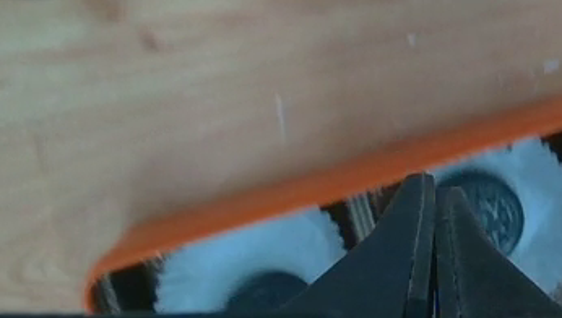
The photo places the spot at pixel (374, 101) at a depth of 325 mm.
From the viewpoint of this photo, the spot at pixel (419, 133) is 327 mm away.
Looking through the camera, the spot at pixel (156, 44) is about 323 mm away.
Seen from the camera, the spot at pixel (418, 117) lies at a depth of 326 mm.
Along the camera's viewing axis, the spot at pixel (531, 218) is 322 mm out.
